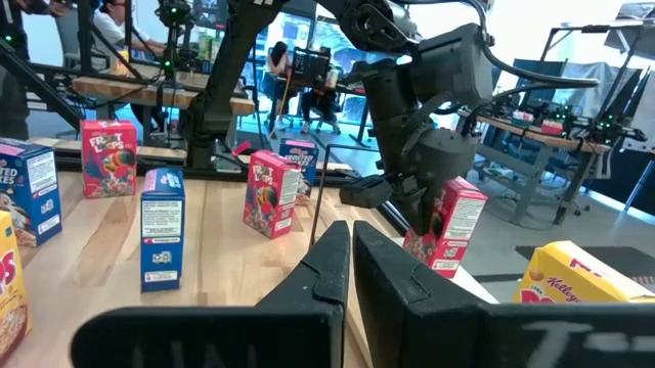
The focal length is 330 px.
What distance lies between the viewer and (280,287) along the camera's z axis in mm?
63

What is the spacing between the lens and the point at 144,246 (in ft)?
1.14

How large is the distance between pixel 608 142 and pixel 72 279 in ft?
12.59

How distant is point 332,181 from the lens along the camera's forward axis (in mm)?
783

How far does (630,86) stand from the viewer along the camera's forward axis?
3.10m

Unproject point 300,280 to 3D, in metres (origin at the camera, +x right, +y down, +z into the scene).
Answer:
(-0.005, 0.020, 0.067)

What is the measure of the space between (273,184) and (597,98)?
4.00 m

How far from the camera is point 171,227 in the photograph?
1.146 feet

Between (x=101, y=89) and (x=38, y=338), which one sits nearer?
(x=38, y=338)

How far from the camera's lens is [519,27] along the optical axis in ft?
13.07

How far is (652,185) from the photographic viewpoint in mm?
3642

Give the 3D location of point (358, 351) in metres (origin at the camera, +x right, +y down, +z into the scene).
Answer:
(0.033, 0.178, 0.347)

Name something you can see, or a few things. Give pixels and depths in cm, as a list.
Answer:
- red cereal box [457,224]: 39.0 cm

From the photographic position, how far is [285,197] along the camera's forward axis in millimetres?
511

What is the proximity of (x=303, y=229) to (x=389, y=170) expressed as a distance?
24.0 centimetres

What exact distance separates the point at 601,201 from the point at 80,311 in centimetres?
501.0

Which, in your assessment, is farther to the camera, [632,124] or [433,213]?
[632,124]

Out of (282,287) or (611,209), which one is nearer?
(282,287)
